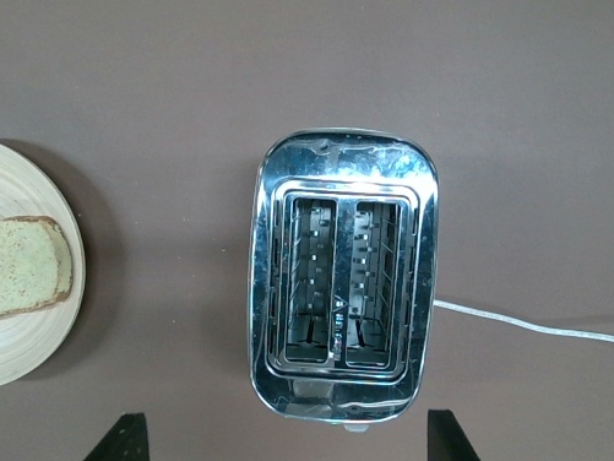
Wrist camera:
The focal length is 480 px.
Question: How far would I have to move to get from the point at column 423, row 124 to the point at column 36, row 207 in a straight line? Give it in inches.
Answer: 18.2 in

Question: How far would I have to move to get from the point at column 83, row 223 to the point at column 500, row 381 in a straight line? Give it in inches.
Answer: 21.6 in

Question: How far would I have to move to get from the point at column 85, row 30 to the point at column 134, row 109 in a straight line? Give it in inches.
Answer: 4.2 in

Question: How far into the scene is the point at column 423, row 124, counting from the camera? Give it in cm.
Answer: 55.1 cm

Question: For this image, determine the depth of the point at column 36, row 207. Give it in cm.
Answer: 56.2 cm

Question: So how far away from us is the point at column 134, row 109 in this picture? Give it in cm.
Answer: 57.0 cm

